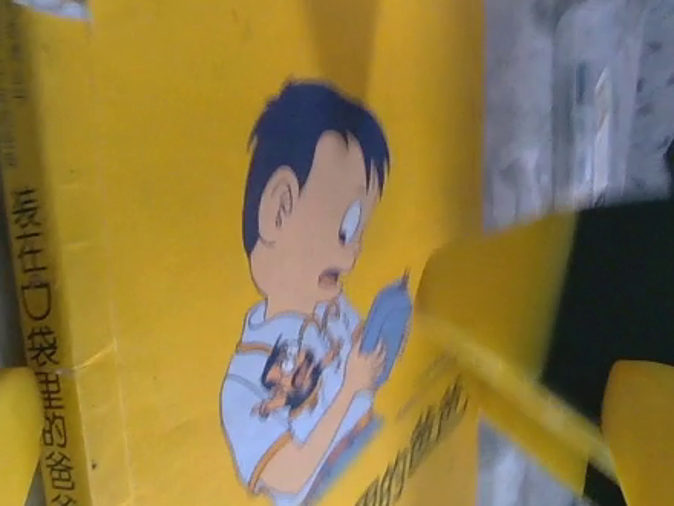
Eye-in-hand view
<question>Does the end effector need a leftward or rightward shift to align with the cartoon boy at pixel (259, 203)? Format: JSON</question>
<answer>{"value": "left"}</answer>
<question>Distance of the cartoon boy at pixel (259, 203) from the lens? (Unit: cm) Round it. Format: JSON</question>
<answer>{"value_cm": 12}</answer>
